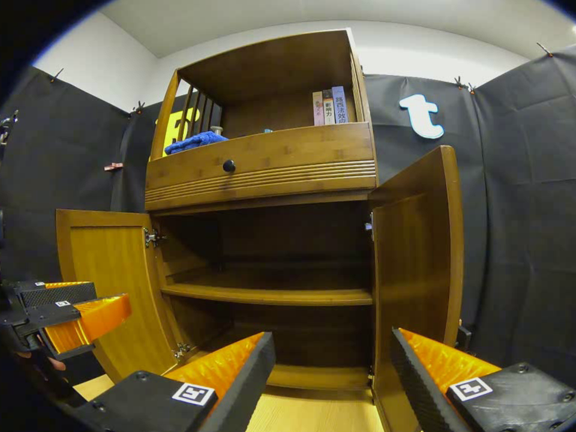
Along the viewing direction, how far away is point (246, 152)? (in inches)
18.8 in.
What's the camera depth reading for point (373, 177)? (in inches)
15.9 in.
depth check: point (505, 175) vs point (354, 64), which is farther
Point (505, 175).
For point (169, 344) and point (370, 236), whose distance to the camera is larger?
Point (169, 344).
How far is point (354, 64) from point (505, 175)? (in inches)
32.4 in.
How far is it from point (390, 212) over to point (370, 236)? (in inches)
5.3 in.
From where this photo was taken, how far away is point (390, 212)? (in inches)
11.2 in.
